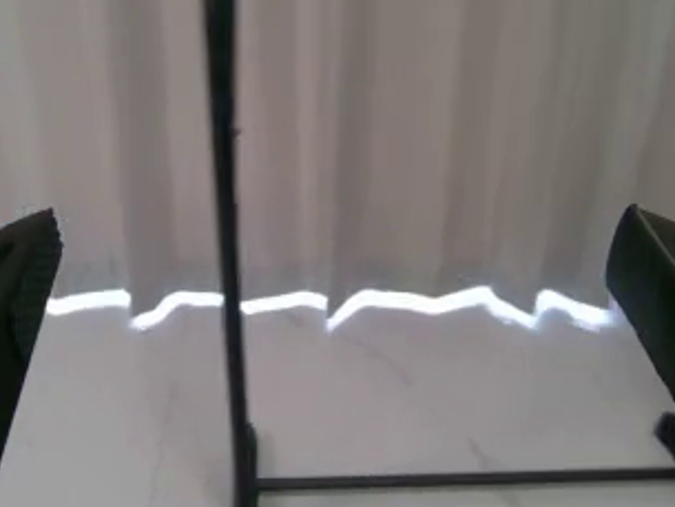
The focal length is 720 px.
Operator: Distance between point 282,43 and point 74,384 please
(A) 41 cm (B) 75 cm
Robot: (B) 75 cm
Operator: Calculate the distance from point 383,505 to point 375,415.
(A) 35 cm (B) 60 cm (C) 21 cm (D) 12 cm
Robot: (C) 21 cm
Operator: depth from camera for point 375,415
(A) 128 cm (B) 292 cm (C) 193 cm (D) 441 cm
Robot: (A) 128 cm
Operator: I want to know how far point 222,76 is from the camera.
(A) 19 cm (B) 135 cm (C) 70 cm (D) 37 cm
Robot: (C) 70 cm
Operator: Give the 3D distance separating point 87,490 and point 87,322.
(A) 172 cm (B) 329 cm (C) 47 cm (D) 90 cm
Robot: (C) 47 cm
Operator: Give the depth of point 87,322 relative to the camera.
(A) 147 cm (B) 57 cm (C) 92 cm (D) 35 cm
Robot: (A) 147 cm
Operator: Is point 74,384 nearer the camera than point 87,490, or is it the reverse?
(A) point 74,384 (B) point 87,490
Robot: (B) point 87,490
